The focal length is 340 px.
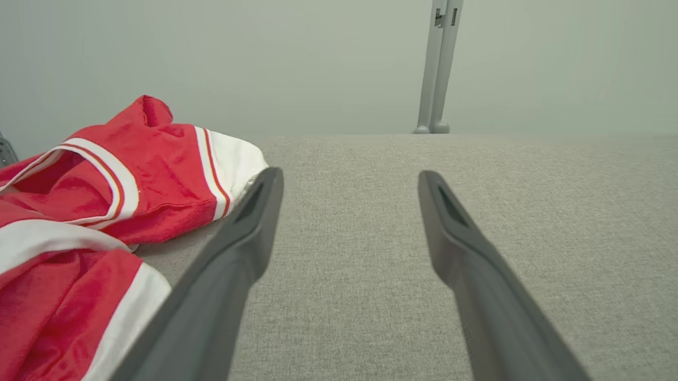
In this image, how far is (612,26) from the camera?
0.69m

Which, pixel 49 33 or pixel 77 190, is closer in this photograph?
pixel 77 190

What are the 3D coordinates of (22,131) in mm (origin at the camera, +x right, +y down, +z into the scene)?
(-689, -126, 707)

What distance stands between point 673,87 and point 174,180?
1127mm

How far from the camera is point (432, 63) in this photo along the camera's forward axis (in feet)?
2.30

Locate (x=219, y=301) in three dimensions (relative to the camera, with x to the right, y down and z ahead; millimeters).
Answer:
(-23, 22, 68)

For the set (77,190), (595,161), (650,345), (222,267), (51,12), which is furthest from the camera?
(51,12)

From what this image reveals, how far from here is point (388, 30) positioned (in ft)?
2.15

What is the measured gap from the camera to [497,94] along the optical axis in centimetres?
76.5

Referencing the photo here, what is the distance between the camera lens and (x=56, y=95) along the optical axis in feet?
2.20

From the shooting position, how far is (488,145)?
42.9 cm

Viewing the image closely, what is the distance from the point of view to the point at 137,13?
599 mm

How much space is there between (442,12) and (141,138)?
0.60 meters

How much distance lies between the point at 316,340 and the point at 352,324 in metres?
0.03

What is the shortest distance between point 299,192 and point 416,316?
0.522ft

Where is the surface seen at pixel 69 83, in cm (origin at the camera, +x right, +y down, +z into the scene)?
(-54.8, -21.7, 65.9)

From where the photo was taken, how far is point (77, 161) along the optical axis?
0.28m

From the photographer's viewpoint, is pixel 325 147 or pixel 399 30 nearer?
pixel 325 147

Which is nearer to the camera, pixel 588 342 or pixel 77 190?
pixel 588 342

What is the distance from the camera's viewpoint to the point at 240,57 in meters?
0.66

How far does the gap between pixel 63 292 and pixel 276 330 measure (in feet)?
0.39

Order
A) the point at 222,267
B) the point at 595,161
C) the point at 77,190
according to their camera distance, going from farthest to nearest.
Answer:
1. the point at 595,161
2. the point at 77,190
3. the point at 222,267

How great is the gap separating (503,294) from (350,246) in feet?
0.69
